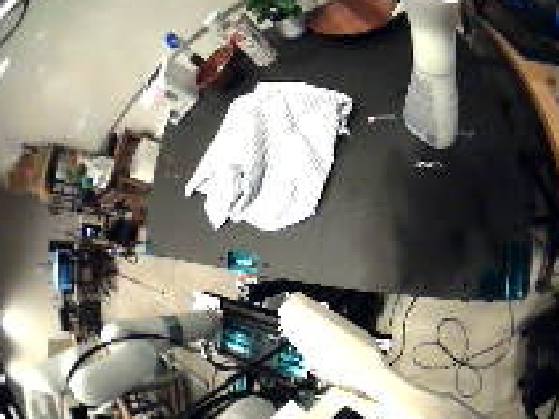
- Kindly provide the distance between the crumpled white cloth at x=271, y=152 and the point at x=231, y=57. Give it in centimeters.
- 37.5 centimeters
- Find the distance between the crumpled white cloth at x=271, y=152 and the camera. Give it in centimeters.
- 44.8 centimeters
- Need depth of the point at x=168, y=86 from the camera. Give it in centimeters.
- 62.3 centimeters
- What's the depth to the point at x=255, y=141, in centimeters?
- 43.0 centimeters
